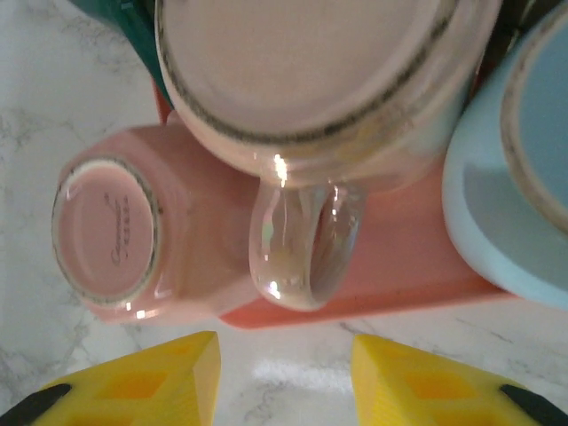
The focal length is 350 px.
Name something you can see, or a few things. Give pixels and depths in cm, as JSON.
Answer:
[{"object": "pink upside-down mug", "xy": [106, 231], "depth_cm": 10.6}]

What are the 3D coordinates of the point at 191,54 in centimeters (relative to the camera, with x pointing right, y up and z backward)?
(-2.3, 4.0, -8.5)

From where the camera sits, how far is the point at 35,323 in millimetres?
307

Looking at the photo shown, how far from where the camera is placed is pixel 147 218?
0.10m

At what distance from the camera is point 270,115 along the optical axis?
0.08 meters

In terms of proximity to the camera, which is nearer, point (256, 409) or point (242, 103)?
point (242, 103)

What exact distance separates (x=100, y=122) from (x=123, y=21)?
0.14 m

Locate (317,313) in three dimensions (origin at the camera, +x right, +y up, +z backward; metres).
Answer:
(0.019, -0.054, -0.193)

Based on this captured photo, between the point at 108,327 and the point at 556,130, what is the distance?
0.30 metres

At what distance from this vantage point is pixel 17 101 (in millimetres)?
305

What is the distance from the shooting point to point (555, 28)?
0.209 feet

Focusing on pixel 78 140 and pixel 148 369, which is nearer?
pixel 148 369

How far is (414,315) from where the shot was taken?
179mm

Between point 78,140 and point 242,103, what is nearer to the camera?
point 242,103

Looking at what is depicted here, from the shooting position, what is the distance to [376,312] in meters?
0.18

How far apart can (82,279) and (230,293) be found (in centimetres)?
4.7

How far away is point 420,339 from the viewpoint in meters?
0.18

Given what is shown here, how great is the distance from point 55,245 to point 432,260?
0.525 feet
